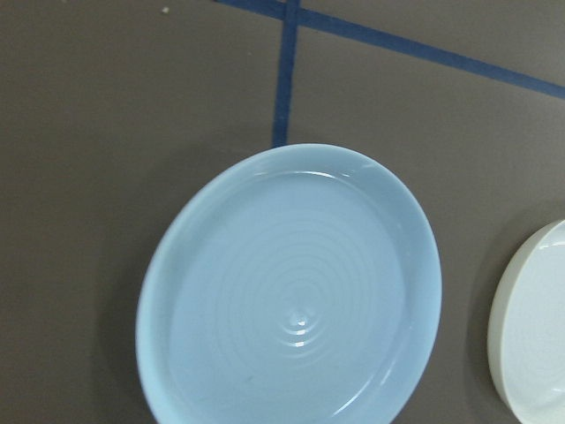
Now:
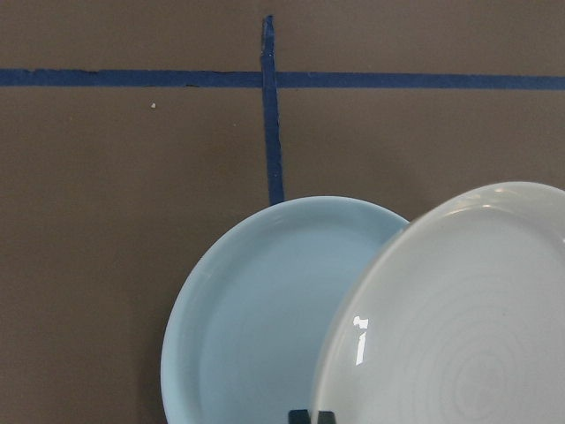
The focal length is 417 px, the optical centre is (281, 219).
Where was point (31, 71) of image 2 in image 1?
out of view
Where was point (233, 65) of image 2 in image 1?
out of view
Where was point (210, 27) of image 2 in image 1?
out of view
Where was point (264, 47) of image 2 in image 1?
out of view
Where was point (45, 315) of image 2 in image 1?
out of view
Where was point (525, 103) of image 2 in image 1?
[456, 87]
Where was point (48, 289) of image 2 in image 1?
out of view
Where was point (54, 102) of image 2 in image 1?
out of view
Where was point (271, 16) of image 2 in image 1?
out of view
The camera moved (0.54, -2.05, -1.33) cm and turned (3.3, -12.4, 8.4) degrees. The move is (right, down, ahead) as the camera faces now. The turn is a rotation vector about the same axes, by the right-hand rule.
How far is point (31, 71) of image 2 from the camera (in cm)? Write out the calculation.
In image 1: out of view, so can't triangulate
Depth: about 22.5 cm
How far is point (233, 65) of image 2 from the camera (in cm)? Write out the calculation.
In image 1: out of view, so can't triangulate
Depth: about 24.6 cm
